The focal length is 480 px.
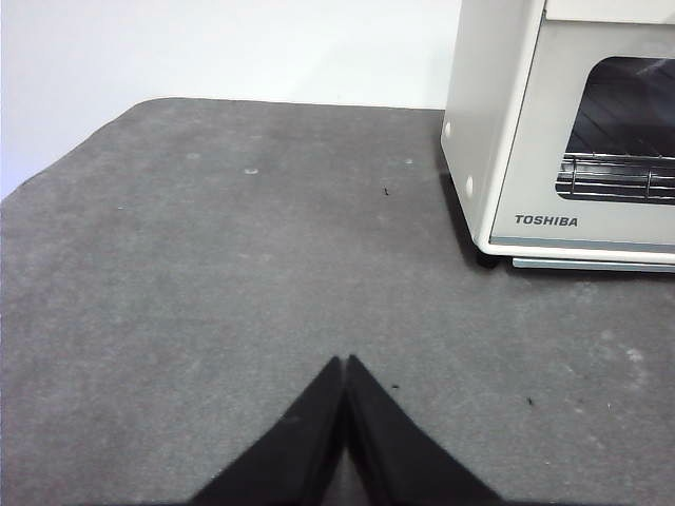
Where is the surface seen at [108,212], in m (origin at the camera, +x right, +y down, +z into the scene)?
(-0.208, -0.036, 0.422)

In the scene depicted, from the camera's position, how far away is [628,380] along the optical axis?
0.914 ft

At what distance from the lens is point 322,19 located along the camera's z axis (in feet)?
2.116

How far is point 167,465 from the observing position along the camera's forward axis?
0.741ft

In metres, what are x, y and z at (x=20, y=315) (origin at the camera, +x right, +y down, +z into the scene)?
(-0.208, 0.040, 0.308)

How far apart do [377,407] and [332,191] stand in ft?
1.276

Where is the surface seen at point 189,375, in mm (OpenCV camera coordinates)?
(-88, 69, 271)

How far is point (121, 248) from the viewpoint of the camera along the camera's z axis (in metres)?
0.376

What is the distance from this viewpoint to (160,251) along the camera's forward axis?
0.373 m

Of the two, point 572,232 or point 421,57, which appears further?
point 421,57

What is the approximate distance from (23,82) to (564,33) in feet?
2.397

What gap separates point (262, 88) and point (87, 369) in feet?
1.709

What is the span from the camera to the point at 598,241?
33.1cm

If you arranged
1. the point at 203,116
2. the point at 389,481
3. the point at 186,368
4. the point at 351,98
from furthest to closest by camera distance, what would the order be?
the point at 351,98, the point at 203,116, the point at 186,368, the point at 389,481

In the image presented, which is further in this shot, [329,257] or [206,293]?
[329,257]

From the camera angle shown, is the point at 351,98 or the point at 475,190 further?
the point at 351,98

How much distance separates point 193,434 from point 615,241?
29.3 cm

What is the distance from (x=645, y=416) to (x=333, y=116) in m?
0.524

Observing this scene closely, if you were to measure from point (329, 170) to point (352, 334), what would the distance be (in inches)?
10.08

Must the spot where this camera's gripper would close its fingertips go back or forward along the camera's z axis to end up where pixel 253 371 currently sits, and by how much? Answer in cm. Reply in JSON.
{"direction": "forward", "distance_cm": 15.1}

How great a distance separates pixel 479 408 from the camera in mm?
258

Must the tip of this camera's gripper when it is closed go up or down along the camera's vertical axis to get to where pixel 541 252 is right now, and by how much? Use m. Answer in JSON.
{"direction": "up", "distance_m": 0.030}

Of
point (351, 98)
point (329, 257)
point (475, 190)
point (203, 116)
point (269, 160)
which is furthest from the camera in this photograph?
point (351, 98)

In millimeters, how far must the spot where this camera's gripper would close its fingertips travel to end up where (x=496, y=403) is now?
169

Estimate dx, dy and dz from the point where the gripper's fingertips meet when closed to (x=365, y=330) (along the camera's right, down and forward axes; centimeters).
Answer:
(1.2, 2.0, 18.3)

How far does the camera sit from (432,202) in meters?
0.457

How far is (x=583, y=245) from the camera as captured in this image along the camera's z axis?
33.2 centimetres
